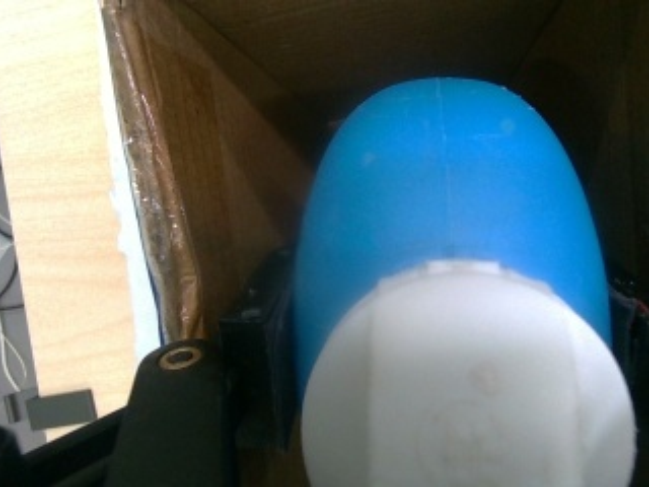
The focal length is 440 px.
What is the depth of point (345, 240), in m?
0.067
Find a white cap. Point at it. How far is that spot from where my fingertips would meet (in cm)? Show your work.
Where the fingertips would meet: at (429, 269), depth: about 11.2 cm
White cap: at (469, 392), depth: about 5.4 cm
Ahead = object depth - fingertip depth = 5.4 - 11.2 = -5.8 cm
Right of the fingertips: about -0.1 cm
Down from the fingertips: about 1.2 cm
Distance = sqrt(ahead^2 + right^2 + down^2) = sqrt((-5.8)^2 + (-0.1)^2 + 1.2^2) = 5.9 cm
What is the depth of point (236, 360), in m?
0.068
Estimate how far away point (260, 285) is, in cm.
7.9
